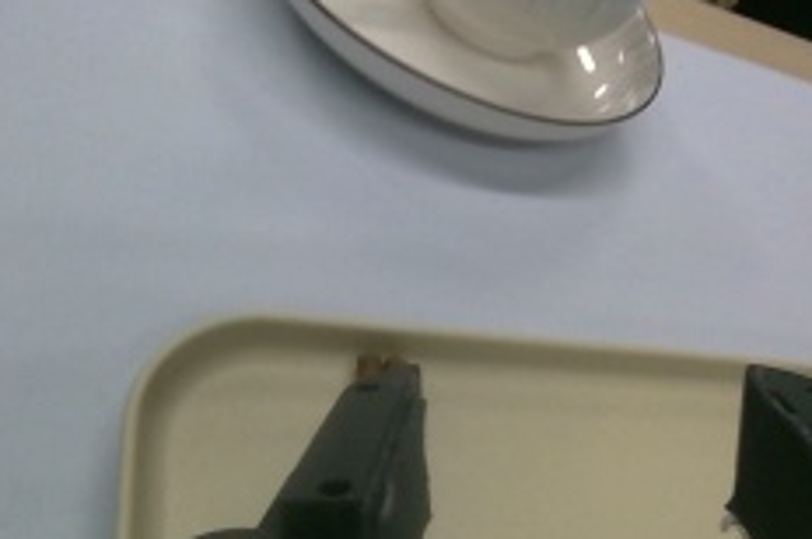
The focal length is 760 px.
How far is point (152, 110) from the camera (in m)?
0.235
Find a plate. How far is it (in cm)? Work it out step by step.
Location: (551, 96)
Edge pixels: (301, 17), (657, 93)
Size in the image = √((657 − 301)² + (93 − 17)²) = 364 px
Real size ≈ 14.4 cm
Depth = focal length × real size / size in the image = 760 × 14.4 / 364 = 30.1 cm
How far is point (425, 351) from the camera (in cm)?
22.2
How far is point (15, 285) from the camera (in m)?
0.187
